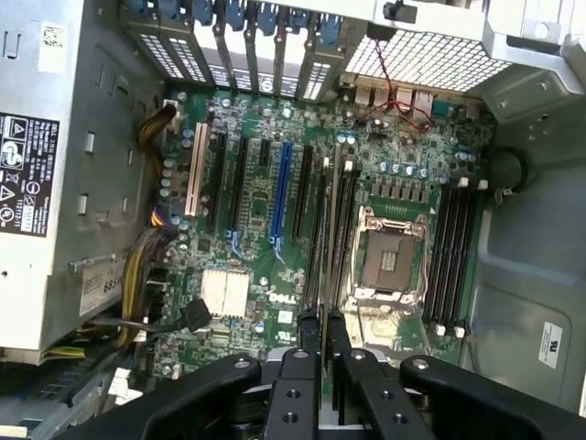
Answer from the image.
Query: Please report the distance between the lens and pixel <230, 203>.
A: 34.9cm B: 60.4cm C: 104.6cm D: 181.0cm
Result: A
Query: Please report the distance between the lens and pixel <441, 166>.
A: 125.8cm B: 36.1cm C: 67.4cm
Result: B
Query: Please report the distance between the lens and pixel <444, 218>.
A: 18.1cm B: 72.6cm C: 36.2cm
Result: C
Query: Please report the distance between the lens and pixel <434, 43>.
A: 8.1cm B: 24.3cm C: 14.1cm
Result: B
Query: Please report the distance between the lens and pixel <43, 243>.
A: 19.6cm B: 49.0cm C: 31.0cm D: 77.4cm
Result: A
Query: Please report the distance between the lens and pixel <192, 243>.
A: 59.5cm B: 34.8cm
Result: B
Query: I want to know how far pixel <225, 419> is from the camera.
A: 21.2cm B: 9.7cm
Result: B
